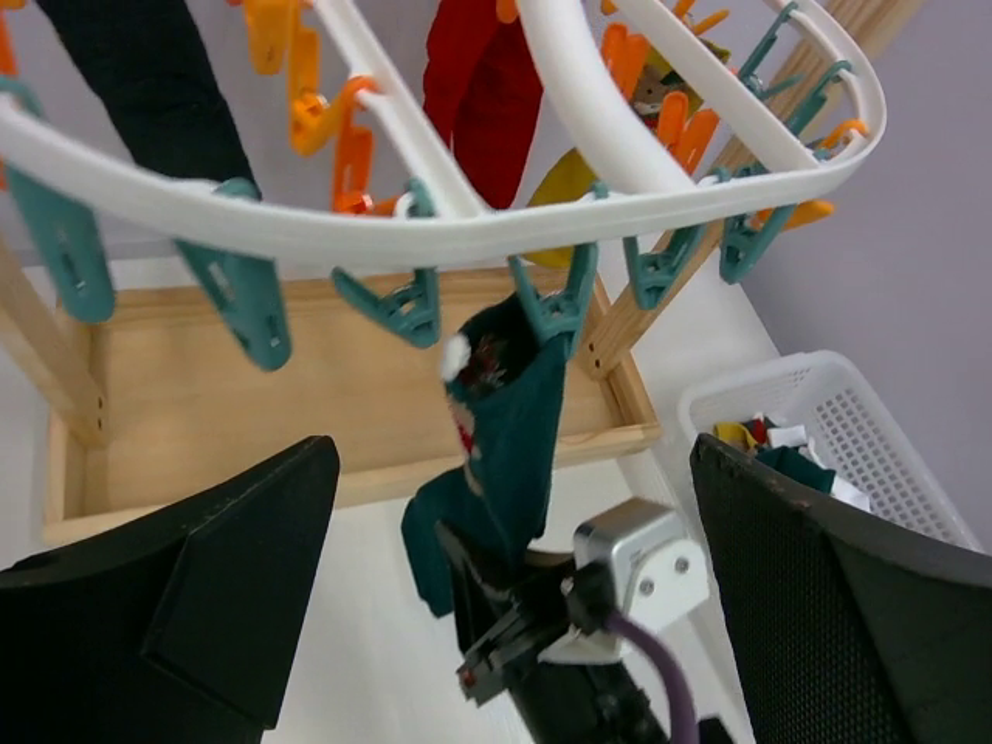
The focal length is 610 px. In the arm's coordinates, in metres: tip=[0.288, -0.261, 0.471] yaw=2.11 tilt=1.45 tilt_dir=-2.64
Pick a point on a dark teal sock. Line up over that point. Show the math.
Dark teal sock: pixel (504, 403)
Going straight down, the gripper lands at: (368, 670)
Gap right in the image ≈ 0.017 m
Gap up in the image ≈ 0.054 m
Image right, in the arm's axes = (cos(yaw), sin(yaw)) = (cos(2.11), sin(2.11)) = (-0.513, 0.858)
Image up, in the arm's axes = (-sin(yaw), cos(yaw)) = (-0.858, -0.513)
Move = gap right × image right + gap up × image up = 0.017 × (-0.513, 0.858) + 0.054 × (-0.858, -0.513) = (-0.055, -0.013) m
Target = tip + move = (0.288, -0.261) + (-0.055, -0.013) = (0.233, -0.274) m
Distance to move = √((-0.055)² + (-0.013)²) = 0.057 m
Lined up before the move (within 0.02 m)? 0.057 ≥ 0.02, so no
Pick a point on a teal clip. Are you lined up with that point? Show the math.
Teal clip: pixel (551, 303)
Going straight down, the gripper lands at: (368, 670)
Gap right in the image ≈ 0.028 m
Gap up in the image ≈ 0.084 m
Image right, in the arm's axes = (cos(yaw), sin(yaw)) = (cos(2.11), sin(2.11)) = (-0.513, 0.858)
Image up, in the arm's axes = (-sin(yaw), cos(yaw)) = (-0.858, -0.513)
Move = gap right × image right + gap up × image up = 0.028 × (-0.513, 0.858) + 0.084 × (-0.858, -0.513) = (-0.086, -0.019) m
Target = tip + move = (0.288, -0.261) + (-0.086, -0.019) = (0.202, -0.280) m
Distance to move = √((-0.086)² + (-0.019)²) = 0.088 m
Lined up (within 0.02 m)? 0.088 ≥ 0.02, so no
